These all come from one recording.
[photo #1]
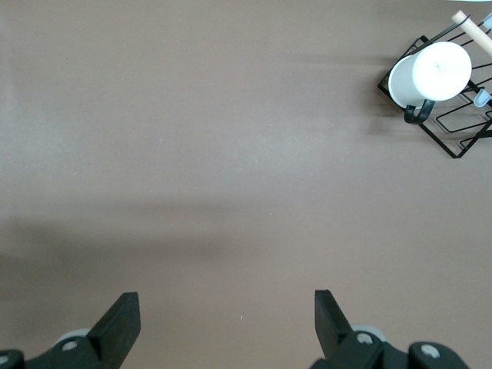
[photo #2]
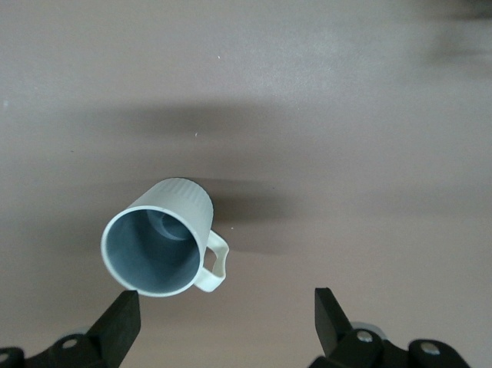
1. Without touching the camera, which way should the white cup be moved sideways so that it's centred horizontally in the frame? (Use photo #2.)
right
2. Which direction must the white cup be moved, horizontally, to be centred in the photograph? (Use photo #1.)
left
